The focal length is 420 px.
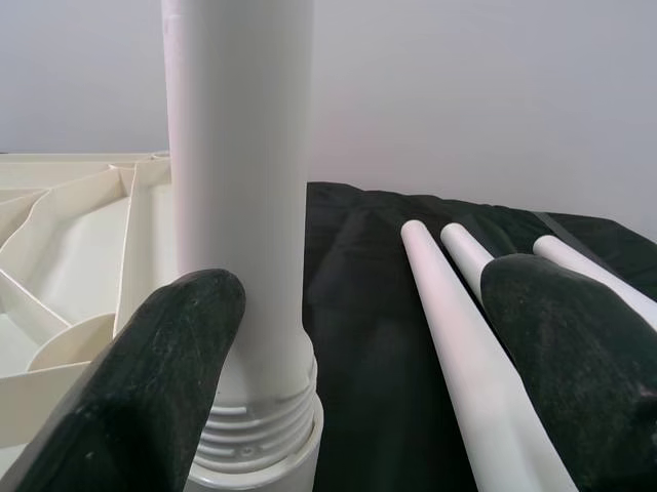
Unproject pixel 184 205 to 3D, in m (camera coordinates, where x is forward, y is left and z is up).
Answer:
(0.101, 0.035, 0.009)

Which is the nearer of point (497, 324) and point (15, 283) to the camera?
point (497, 324)

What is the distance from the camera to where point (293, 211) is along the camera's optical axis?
0.107 meters

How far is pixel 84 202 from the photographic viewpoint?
41.8cm

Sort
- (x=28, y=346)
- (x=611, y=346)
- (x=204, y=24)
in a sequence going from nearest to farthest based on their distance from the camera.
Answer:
(x=611, y=346), (x=204, y=24), (x=28, y=346)

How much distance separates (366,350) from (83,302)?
0.561 feet

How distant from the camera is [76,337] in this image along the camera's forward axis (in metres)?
0.188

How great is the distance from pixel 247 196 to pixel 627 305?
7.8 centimetres

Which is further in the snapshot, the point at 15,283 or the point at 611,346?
the point at 15,283

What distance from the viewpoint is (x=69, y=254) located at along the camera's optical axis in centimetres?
31.3

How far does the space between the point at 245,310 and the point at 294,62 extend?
59 mm

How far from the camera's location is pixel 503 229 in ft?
1.517

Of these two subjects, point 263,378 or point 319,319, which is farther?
point 319,319

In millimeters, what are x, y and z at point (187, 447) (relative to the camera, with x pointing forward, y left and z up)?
(66, 23, -33)

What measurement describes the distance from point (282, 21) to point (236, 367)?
0.083m

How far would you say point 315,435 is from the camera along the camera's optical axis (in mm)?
126

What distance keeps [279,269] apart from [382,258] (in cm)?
26.3

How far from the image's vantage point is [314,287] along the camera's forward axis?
310mm

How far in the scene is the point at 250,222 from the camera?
0.101 m

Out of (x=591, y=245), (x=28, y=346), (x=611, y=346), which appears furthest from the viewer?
(x=591, y=245)

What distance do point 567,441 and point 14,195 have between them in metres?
0.474

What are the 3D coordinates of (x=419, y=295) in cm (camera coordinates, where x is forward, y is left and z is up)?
(31.6, -6.9, -4.1)

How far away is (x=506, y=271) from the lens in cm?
8.9
